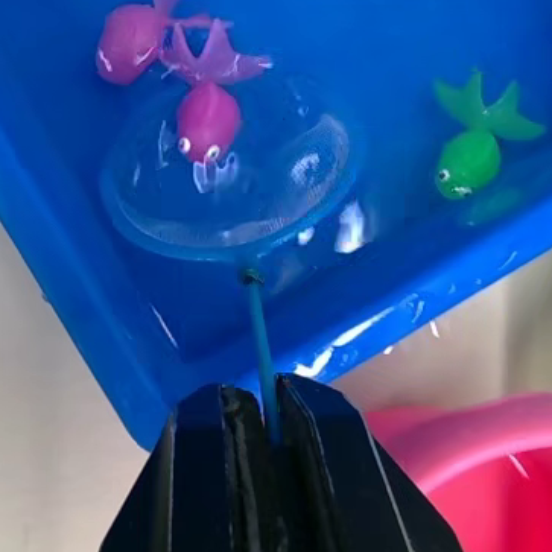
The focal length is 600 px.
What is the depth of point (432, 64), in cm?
19.7
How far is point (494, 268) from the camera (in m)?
0.136
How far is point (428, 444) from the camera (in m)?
0.121
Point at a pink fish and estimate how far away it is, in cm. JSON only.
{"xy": [207, 122], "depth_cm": 16.9}
